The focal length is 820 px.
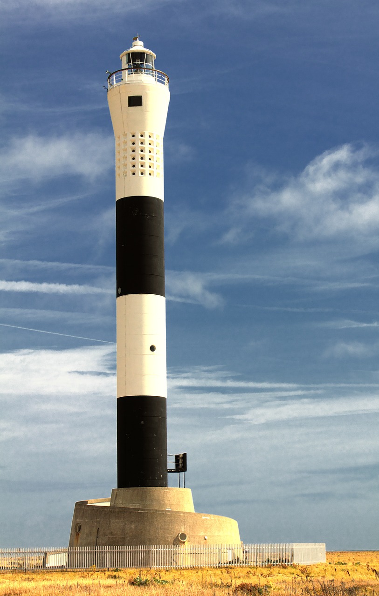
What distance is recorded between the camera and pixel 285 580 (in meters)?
41.9

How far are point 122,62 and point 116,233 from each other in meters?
13.3

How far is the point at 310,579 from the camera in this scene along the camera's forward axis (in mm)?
40812

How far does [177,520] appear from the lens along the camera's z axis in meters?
50.0

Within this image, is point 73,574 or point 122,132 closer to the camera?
point 73,574

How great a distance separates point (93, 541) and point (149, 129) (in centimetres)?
2756

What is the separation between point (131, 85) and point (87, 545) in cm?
3059

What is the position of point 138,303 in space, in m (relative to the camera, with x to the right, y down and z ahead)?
(-3.35, 0.38, 54.25)

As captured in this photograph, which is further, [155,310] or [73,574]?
[155,310]

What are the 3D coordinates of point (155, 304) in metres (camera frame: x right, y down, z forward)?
(-2.26, 0.45, 54.66)

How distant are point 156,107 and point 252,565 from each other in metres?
30.7

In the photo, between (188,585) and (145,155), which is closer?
(188,585)

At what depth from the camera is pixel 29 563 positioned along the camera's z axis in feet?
153

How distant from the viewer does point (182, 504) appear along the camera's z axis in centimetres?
5234

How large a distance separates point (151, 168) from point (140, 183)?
145cm

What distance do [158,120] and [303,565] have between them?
1210 inches

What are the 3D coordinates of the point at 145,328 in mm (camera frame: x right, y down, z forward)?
(-2913, 2008, 54062)

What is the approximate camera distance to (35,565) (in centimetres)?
4675

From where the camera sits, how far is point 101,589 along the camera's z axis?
36812 millimetres

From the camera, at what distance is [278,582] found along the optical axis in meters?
40.3

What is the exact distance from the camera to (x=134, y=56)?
5984 centimetres
